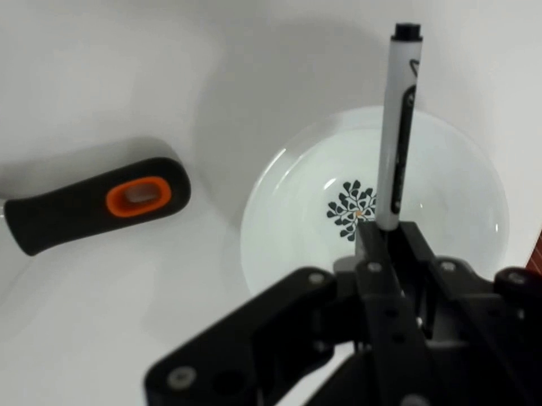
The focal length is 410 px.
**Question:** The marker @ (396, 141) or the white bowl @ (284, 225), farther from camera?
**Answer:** white bowl

